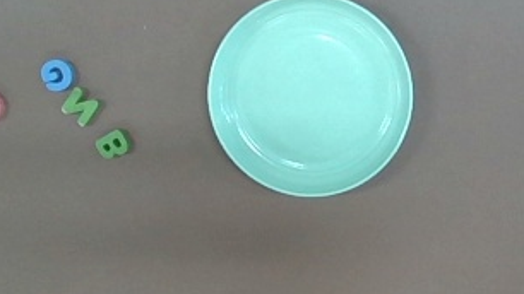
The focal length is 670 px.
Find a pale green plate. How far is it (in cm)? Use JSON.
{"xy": [310, 77], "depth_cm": 65.7}
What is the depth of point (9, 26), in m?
0.664
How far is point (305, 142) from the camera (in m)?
0.670
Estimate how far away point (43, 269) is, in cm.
71.6
